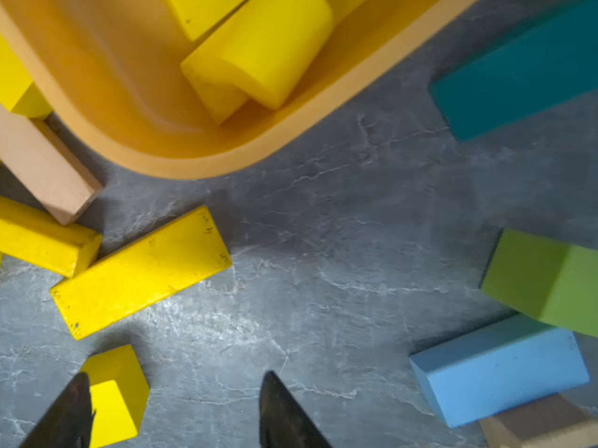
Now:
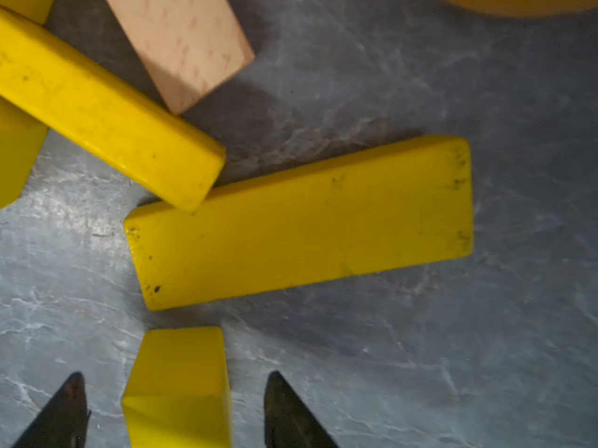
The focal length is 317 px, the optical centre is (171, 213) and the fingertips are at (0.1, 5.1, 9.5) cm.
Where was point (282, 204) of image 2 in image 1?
[128, 260]
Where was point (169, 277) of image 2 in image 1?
[82, 316]
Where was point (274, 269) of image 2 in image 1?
[136, 297]
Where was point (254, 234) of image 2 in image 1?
[119, 280]
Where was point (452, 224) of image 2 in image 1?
[215, 251]
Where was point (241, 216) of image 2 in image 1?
[110, 271]
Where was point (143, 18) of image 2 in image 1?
[38, 184]
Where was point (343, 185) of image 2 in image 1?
[154, 243]
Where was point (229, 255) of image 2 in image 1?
[110, 295]
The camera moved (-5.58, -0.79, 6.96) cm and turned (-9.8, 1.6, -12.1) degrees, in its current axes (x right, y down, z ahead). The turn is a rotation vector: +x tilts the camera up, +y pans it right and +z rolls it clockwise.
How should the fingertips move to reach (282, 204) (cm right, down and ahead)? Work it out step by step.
In image 1: (128, 260)
Lens distortion: small
Without the rotation = (128, 260) rotated by (9.8, -1.6, 12.1) degrees = (116, 195)
Disparity in x = 116 - 282 = -166 px
Pixels from centre = 116 - 171 = -55 px
Depth = (focal length * move right - pixels from centre * move ahead) / disparity = (317 * (-5.58) - (-55) * 6.96) / (-166) = (-1768.86 - (-382.8)) / (-166) = -1386.06 / (-166) = 8.3 cm
Right of the camera = (x - centre x) * depth / focal length = (282 - 171) * 8.3 / 317 = 2.9 cm
Down from the camera = (y - centre y) * depth / focal length = (204 - 213) * 8.3 / 317 = -0.2 cm
From the fingertips = (right, down, depth) - fingertips = (2.9, -0.2, 8.3) - (0.1, 5.1, 9.5) = (2.8, -5.3, -1.2) cm
Would the fingertips close on that exact spot? no
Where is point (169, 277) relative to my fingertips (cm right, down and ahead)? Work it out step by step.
In image 1: (82, 316)
Lens distortion: small
Without the rotation = (82, 316) rotated by (9.8, -1.6, 12.1) degrees = (62, 239)
Disparity in x = 62 - 169 = -107 px
Pixels from centre = 62 - 171 = -109 px
Depth = (focal length * move right - pixels from centre * move ahead) / disparity = (317 * (-5.58) - (-109) * 6.96) / (-107) = (-1768.86 - (-758.64)) / (-107) = -1010.22 / (-107) = 9.4 cm
Right of the camera = (x - centre x) * depth / focal length = (169 - 171) * 9.4 / 317 = -0.1 cm
Down from the camera = (y - centre y) * depth / focal length = (277 - 213) * 9.4 / 317 = 1.9 cm
From the fingertips = (right, down, depth) - fingertips = (-0.1, 1.9, 9.4) - (0.1, 5.1, 9.5) = (-0.2, -3.2, -0.1) cm
Would the fingertips close on that exact spot? no
